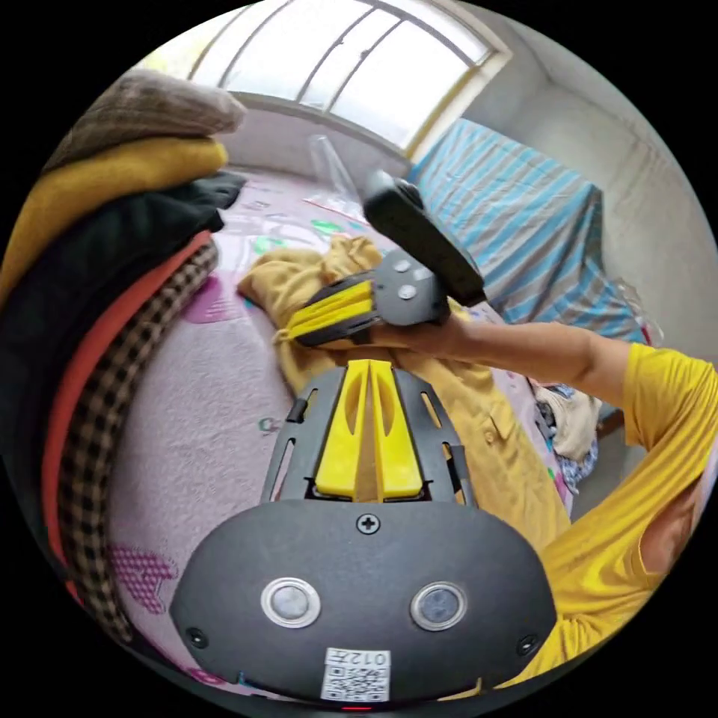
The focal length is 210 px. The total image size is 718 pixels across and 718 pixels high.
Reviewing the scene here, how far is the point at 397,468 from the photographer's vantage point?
6.7 cm

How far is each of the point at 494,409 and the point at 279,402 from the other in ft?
1.488

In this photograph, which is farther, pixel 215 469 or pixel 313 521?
pixel 215 469

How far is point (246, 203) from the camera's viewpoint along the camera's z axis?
0.531 m

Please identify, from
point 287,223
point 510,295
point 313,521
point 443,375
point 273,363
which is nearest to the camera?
point 313,521

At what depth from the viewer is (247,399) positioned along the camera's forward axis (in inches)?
9.13

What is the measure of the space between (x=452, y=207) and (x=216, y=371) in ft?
5.407

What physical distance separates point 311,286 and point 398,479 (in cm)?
31.0

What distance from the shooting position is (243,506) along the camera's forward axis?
6.35 inches

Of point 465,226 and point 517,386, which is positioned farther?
point 465,226

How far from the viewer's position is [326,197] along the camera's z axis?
2.917ft

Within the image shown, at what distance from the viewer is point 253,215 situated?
0.493 meters

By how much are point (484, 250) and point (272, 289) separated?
4.279 feet

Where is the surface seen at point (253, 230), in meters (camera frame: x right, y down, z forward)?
(-0.295, -0.354, 0.446)

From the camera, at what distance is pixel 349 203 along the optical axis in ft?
3.139

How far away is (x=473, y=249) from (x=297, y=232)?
111.7cm

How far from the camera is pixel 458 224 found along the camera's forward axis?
1147mm

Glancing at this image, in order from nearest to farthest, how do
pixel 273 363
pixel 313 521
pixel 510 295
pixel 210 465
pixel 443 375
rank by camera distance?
pixel 313 521 → pixel 210 465 → pixel 273 363 → pixel 443 375 → pixel 510 295

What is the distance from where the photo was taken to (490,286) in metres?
1.085

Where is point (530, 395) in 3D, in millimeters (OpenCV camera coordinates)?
(699, 132, 703)

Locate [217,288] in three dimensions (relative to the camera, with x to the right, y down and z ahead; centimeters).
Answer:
(-25.5, -13.1, 29.8)

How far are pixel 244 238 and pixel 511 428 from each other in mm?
794
